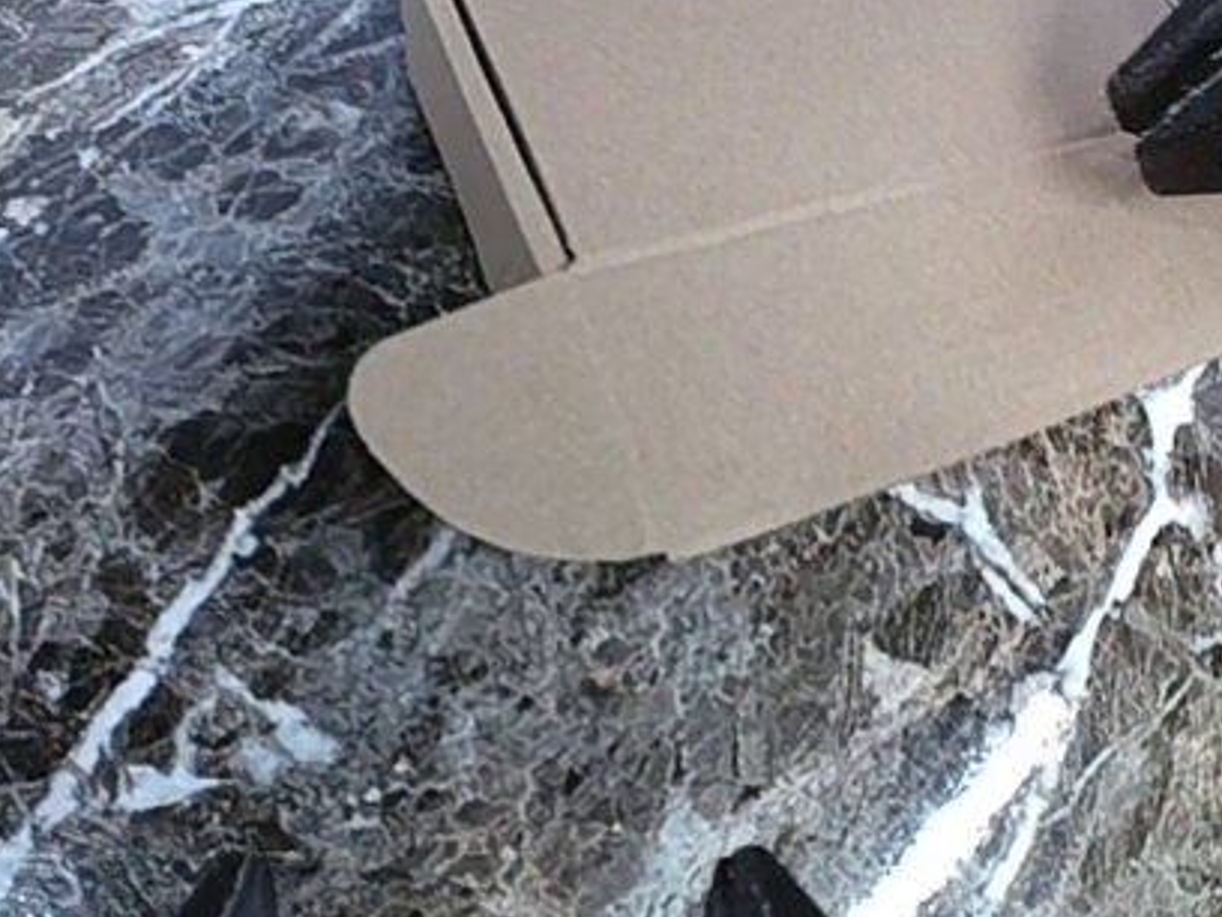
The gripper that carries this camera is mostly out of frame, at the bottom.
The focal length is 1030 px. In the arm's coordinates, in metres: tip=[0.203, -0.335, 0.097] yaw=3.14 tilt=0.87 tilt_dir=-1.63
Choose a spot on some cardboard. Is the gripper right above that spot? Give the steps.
Cardboard: pixel (819, 232)
Spot straight below the gripper: (476, 867)
Error right in the picture ~ 0.056 m
Error up in the picture ~ 0.098 m
Picture right, in the arm's axes = (cos(yaw), sin(yaw)) = (cos(3.14), sin(3.14)) = (-1.000, 0.002)
Picture up, in the arm's axes = (-sin(yaw), cos(yaw)) = (-0.002, -1.000)
Move = error right * picture right + error up * picture up = 0.056 * (-1.000, 0.002) + 0.098 * (-0.002, -1.000) = (-0.056, -0.098) m
Target = tip + move = (0.203, -0.335) + (-0.056, -0.098) = (0.147, -0.433) m
Distance to move = sqrt((-0.056)**2 + (-0.098)**2) = 0.113 m
Lined up (within 0.02 m)? 0.113 >= 0.02, so no
